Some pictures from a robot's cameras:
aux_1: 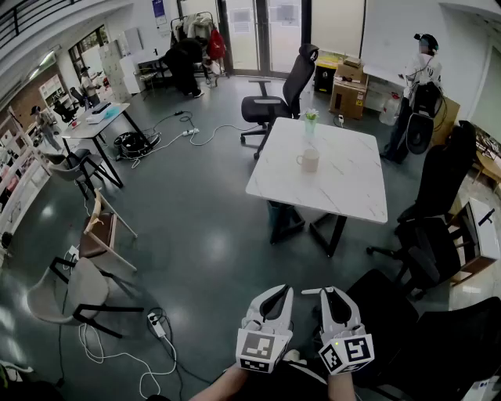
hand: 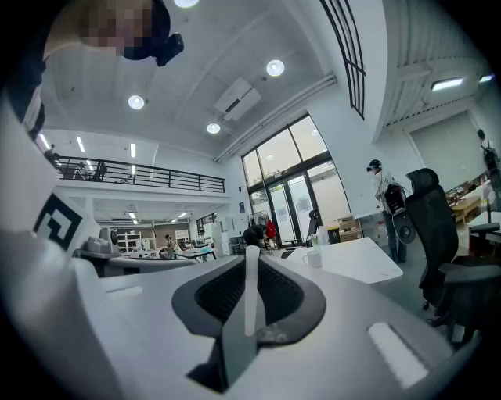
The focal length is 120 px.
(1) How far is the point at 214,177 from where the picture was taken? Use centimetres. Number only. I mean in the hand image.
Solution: 536
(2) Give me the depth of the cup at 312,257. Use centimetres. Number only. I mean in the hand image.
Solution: 66
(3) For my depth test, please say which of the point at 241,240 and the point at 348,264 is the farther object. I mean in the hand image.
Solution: point at 241,240
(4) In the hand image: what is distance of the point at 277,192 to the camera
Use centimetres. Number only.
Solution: 428
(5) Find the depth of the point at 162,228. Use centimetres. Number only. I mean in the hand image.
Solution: 646
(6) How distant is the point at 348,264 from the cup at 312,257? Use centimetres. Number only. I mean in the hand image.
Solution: 22
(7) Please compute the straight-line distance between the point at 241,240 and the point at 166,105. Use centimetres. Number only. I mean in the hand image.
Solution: 624
